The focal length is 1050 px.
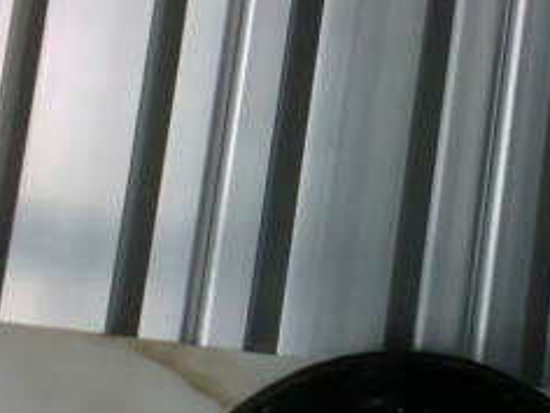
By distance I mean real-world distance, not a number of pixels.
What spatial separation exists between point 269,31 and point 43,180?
0.257 feet

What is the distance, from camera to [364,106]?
1.015ft

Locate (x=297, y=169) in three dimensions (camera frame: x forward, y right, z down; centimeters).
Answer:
(30.9, 0.7, -1.1)

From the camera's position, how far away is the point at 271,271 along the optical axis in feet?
1.01

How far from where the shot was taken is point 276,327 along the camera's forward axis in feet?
1.00

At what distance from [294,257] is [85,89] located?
0.257ft

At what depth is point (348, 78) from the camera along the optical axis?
31.0 centimetres

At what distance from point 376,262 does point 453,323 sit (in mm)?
29

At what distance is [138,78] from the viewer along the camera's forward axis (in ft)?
1.03

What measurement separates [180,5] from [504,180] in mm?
109

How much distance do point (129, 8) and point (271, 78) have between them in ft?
0.15

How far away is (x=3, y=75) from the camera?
0.32 meters

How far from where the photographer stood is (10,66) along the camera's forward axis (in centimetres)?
31.5

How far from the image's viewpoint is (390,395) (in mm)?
260

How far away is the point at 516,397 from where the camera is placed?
25.9cm

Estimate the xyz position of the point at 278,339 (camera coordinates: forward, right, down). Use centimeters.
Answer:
(30.6, 0.1, 3.8)

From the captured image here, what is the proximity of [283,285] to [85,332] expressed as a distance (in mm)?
57

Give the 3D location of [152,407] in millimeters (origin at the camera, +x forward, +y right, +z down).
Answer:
(303, -34, 56)
